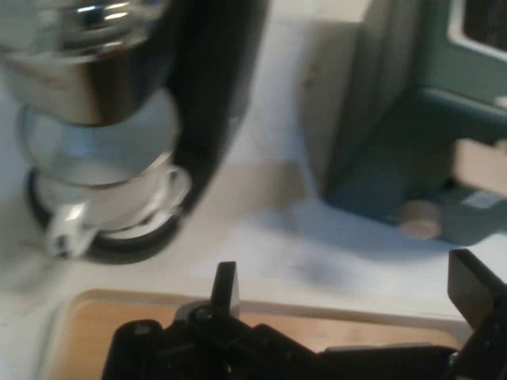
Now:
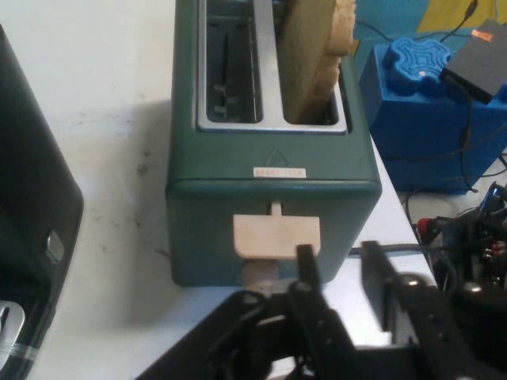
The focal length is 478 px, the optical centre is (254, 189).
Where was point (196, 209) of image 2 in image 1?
[420, 123]
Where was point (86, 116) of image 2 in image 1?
hidden
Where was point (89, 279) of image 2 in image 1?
[243, 171]
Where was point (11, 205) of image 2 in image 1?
[234, 67]
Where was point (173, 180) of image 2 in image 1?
[415, 84]
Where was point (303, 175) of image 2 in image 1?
out of view
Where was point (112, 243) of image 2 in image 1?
[268, 144]
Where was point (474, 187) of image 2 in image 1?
out of view
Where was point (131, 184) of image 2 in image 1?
[295, 94]
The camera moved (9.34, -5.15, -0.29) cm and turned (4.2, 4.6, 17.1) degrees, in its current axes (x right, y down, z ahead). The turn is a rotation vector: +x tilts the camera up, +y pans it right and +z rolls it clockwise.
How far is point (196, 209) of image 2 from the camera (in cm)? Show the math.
In image 1: (420, 123)
Lens distortion: small
Without the rotation = (420, 123) rotated by (-4.2, -4.6, -17.1) degrees = (357, 120)
Disparity in x = 357 − 196 = 161 px
Pixels from centre = 357 − 254 = 103 px
Depth = (focal length × move right − pixels from centre × move ahead) / disparity = (478 × 9.34 − 103 × (-0.29)) / 161 = (4464.52 − (-29.87)) / 161 = 4494.39 / 161 = 27.9 cm
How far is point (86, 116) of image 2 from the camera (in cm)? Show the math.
In image 1: hidden, so can't triangulate
Depth by eye ≈ 48.4 cm
